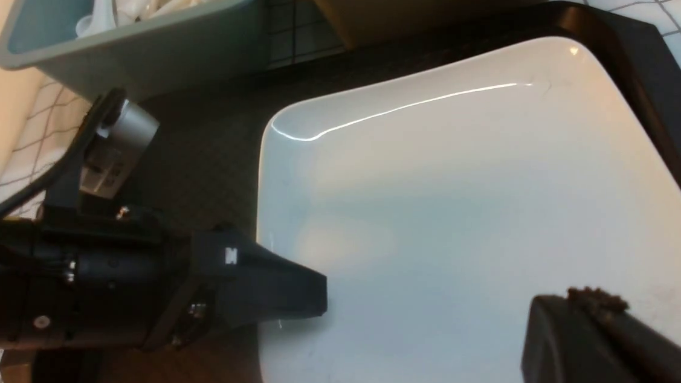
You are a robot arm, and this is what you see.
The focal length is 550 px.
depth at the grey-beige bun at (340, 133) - not in frame
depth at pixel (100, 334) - 24.4 cm
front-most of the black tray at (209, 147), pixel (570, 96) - pixel (570, 96)
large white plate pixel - (481, 208)
